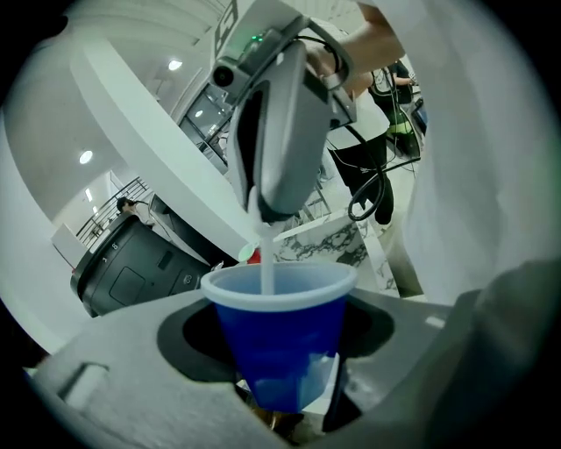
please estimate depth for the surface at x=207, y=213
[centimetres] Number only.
54.1
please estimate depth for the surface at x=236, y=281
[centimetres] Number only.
11.1
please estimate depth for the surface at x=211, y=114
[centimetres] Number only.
337.3
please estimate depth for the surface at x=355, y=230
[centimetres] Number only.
37.3
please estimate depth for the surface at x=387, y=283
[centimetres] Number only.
18.2
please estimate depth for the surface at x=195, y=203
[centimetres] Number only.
50.5
